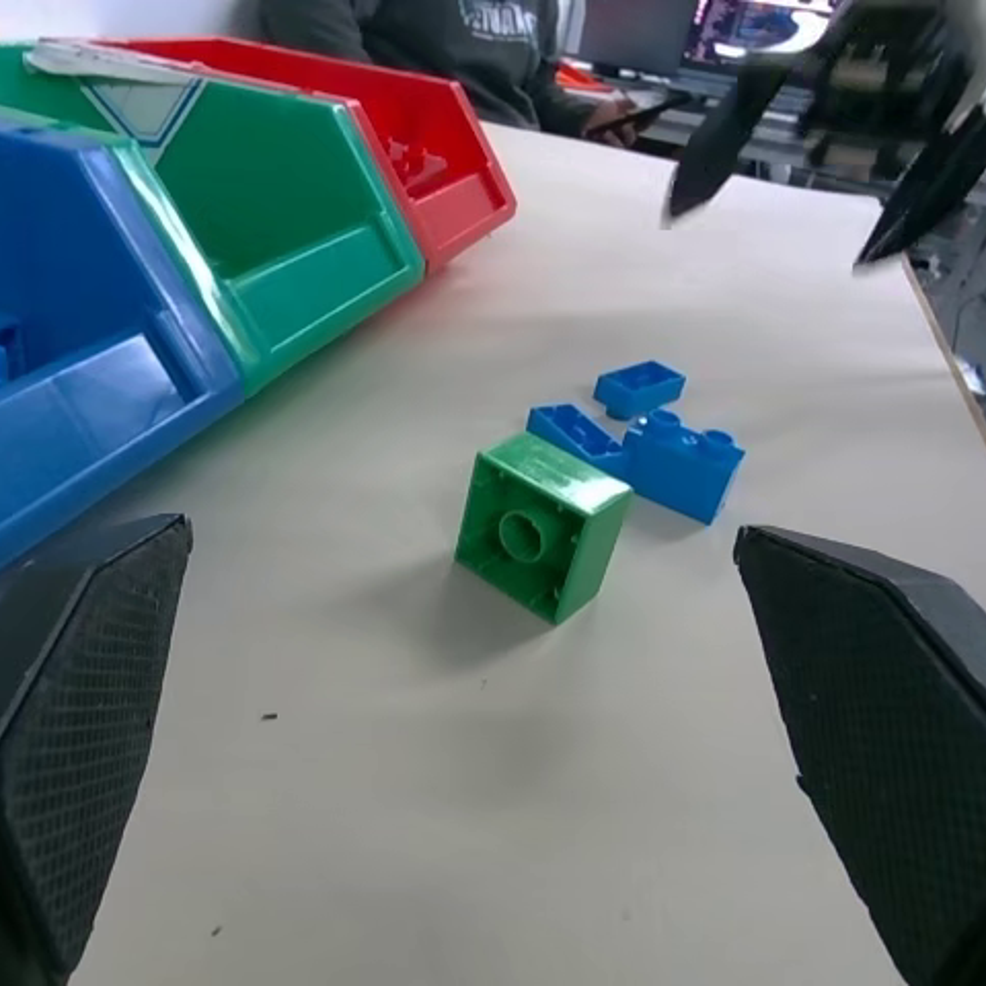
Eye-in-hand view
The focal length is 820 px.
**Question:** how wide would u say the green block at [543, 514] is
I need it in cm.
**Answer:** Maybe 3.3 cm.

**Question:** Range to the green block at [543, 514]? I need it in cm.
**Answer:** Somewhere near 17.1 cm.

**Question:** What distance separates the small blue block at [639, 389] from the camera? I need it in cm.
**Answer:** Somewhere near 26.2 cm.

